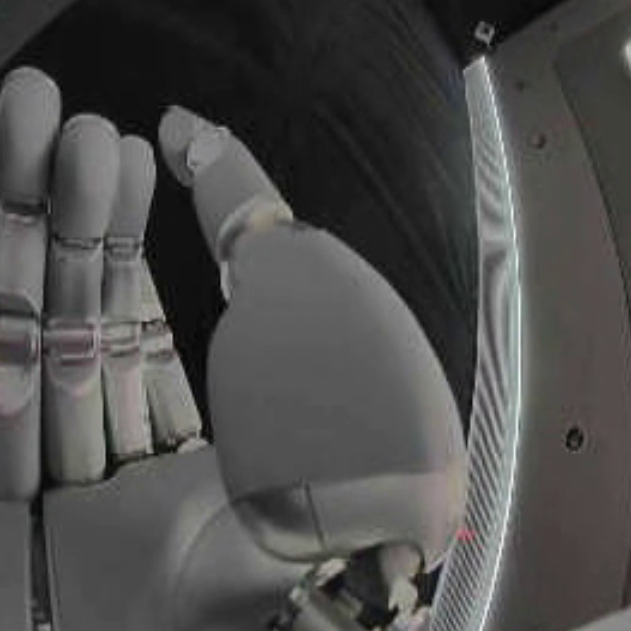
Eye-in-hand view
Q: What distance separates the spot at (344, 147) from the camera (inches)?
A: 40.7 inches.
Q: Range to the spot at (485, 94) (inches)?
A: 86.6 inches.
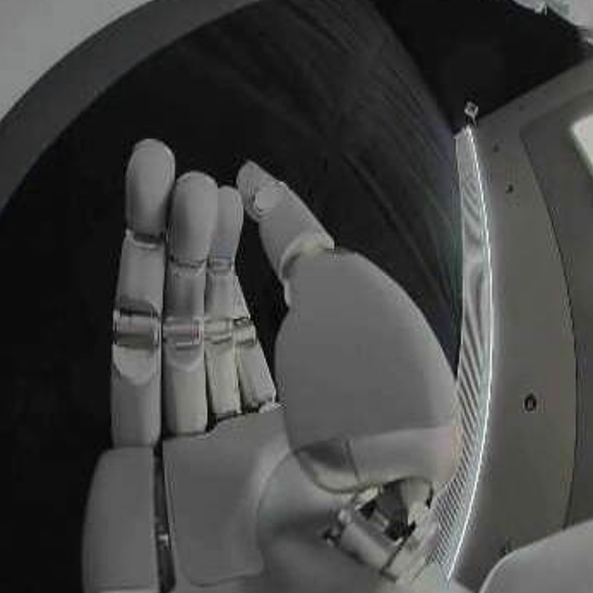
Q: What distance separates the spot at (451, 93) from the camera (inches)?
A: 70.0 inches.
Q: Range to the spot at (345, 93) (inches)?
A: 38.2 inches.
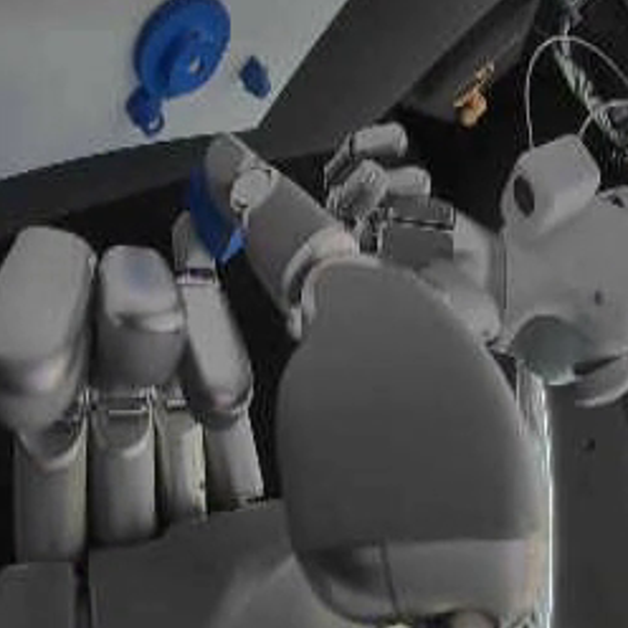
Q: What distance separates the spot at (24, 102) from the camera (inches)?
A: 4.6 inches.
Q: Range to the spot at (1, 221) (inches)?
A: 6.7 inches.
